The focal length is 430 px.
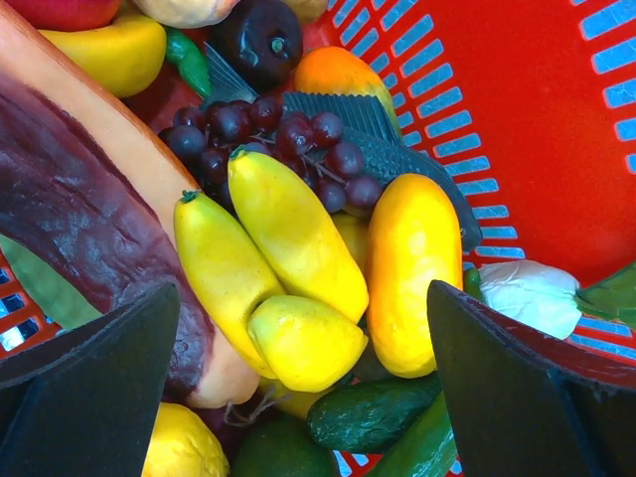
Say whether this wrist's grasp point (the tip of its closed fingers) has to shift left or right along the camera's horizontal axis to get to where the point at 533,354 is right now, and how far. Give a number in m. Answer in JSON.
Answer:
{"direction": "right", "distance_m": 0.049}

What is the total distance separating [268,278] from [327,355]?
47 mm

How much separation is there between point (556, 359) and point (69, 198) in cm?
19.1

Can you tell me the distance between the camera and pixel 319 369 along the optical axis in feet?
0.685

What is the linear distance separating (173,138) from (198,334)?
0.110 metres

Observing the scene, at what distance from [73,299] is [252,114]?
0.475ft

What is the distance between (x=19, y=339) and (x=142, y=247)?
0.073m

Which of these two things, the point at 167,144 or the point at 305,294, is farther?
the point at 167,144

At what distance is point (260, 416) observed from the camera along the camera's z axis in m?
0.270

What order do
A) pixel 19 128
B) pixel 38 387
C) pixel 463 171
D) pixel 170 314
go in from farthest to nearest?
pixel 463 171 → pixel 19 128 → pixel 170 314 → pixel 38 387

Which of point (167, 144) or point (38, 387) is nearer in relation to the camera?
point (38, 387)

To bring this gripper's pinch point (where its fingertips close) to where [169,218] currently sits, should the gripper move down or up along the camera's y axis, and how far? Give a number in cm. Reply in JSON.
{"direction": "up", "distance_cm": 2.9}

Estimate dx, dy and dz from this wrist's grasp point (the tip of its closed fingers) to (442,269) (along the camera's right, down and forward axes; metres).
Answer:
(0.069, -0.003, 0.070)

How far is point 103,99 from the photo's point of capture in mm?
176

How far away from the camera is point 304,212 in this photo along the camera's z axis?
205 mm

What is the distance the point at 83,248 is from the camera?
0.195 metres

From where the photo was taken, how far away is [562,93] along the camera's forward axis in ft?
0.670

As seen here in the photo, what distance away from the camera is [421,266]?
21.8 cm

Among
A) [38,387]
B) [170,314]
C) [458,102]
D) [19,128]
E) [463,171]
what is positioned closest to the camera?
[38,387]

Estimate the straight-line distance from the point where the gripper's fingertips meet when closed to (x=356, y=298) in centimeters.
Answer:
7.8

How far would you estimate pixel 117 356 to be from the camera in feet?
0.325

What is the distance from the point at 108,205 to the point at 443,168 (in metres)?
0.192

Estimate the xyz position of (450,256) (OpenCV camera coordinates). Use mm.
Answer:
(68, 9, 222)

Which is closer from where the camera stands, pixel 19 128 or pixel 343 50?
pixel 19 128

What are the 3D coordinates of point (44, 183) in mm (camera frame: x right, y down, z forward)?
(-118, -24, 180)

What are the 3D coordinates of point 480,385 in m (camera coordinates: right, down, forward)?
(0.039, 0.035, 0.104)

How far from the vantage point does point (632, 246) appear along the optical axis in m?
0.209
